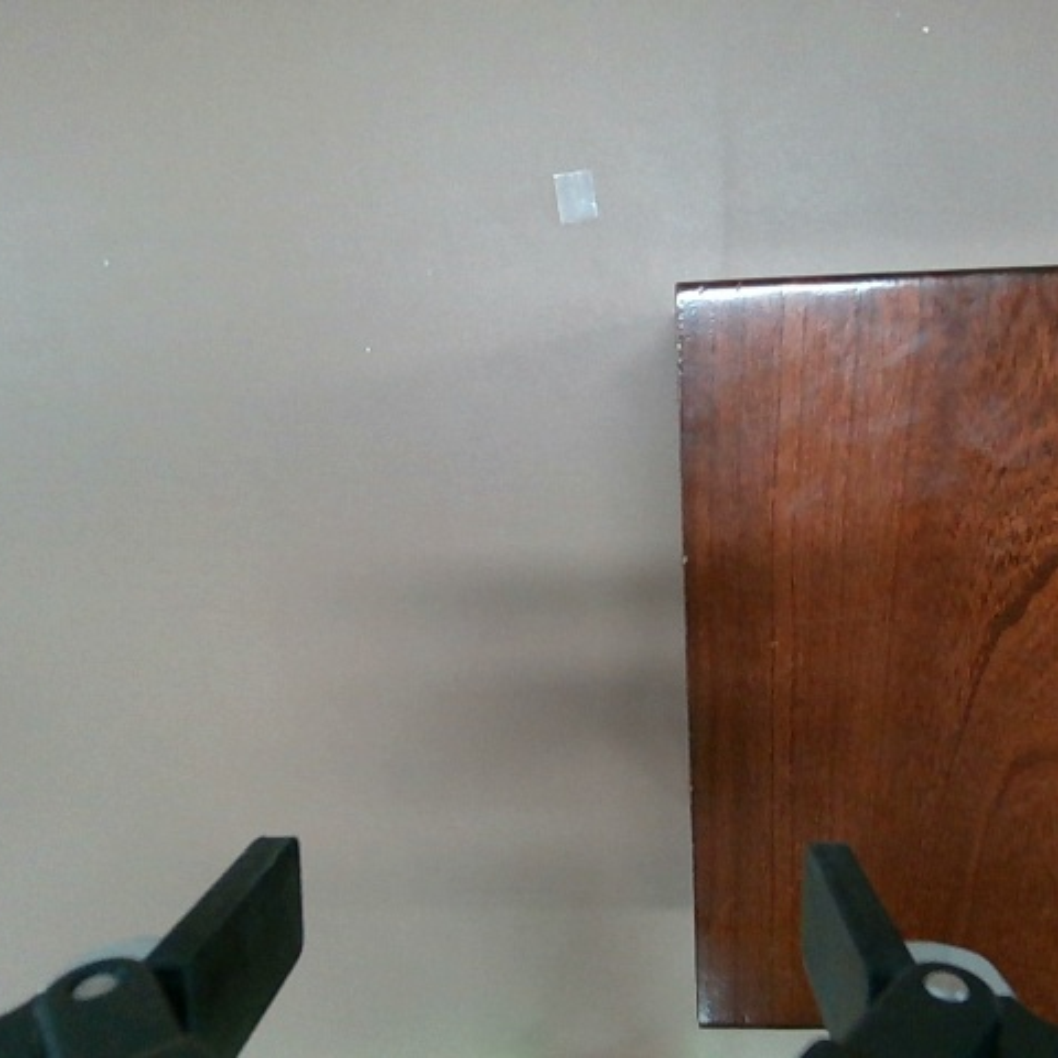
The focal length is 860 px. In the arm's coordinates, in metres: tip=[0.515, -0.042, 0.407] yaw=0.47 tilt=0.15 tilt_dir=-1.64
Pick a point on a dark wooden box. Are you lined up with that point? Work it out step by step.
Dark wooden box: at (999, 638)
Spot straight below the gripper: (641, 496)
Gap right in the image ≈ 0.158 m
Gap up in the image ≈ -0.024 m
Image right, in the arm's axes = (cos(yaw), sin(yaw)) = (cos(0.47), sin(0.47)) = (0.892, 0.453)
Image up, in the arm's axes = (-sin(yaw), cos(yaw)) = (-0.453, 0.892)
Move = gap right × image right + gap up × image up = 0.158 × (0.892, 0.453) + (-0.024) × (-0.453, 0.892) = (0.152, 0.050) m
Goal = tip + move = (0.515, -0.042) + (0.152, 0.050) = (0.667, 0.008) m
Distance to move = √(0.152² + 0.050²) = 0.160 m
Lined up (within 0.02 m)? 0.160 ≥ 0.02, so no
